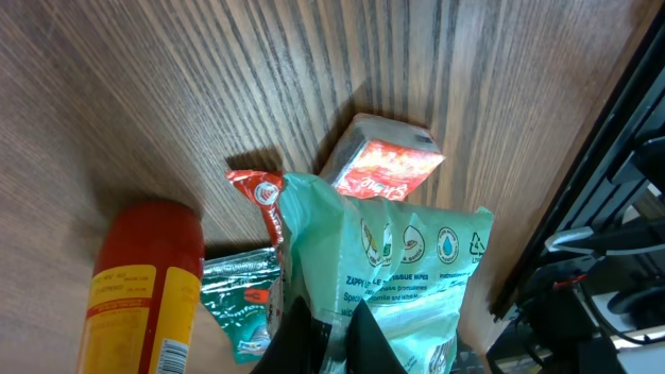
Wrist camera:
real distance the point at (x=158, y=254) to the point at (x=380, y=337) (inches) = 6.5
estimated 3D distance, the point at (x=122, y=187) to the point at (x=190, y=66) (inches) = 3.9
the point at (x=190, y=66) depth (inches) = 6.1
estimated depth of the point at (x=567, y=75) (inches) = 7.6
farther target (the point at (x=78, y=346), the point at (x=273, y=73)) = point at (x=78, y=346)
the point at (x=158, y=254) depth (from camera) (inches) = 7.6
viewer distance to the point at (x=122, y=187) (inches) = 8.2
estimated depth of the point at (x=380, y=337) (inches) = 2.7
